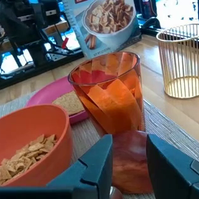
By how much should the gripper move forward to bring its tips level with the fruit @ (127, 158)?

about 0.072m

